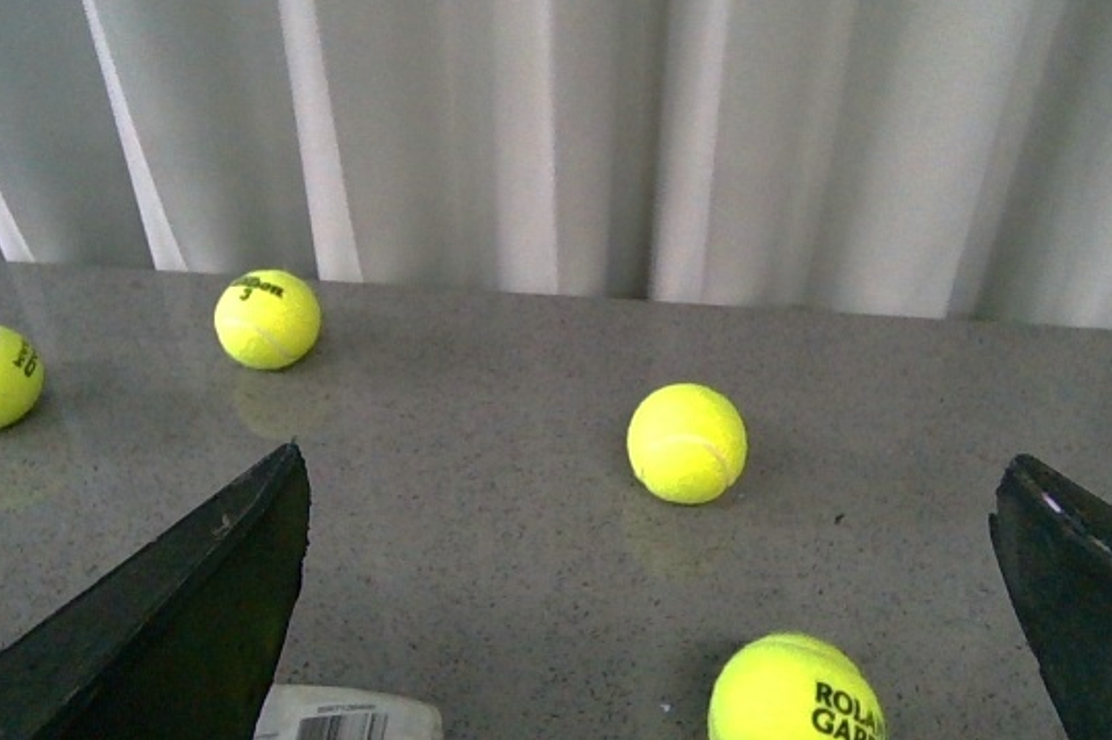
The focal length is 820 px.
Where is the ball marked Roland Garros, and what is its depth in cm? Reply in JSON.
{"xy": [797, 703], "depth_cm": 29.7}
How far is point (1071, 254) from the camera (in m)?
0.65
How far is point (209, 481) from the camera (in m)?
0.49
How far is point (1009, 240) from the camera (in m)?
0.67
